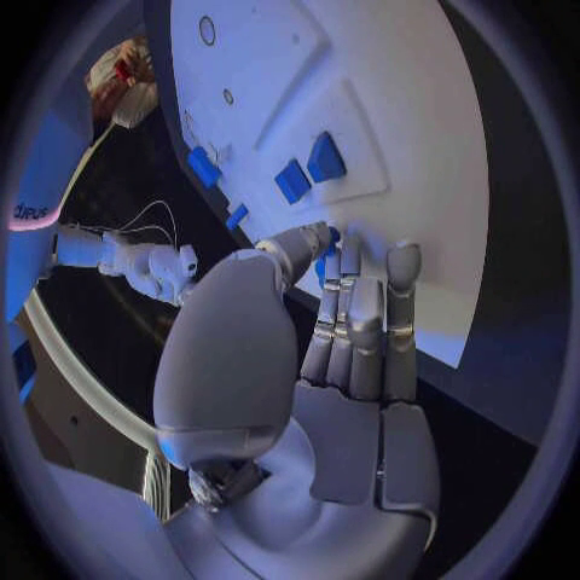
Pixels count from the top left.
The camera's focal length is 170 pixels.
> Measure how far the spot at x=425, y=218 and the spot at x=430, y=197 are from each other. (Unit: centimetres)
1.1 centimeters
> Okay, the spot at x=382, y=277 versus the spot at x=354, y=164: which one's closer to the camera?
the spot at x=354, y=164
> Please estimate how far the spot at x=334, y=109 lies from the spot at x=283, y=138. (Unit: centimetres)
5.0 centimeters
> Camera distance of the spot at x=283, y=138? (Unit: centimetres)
10.3 centimeters
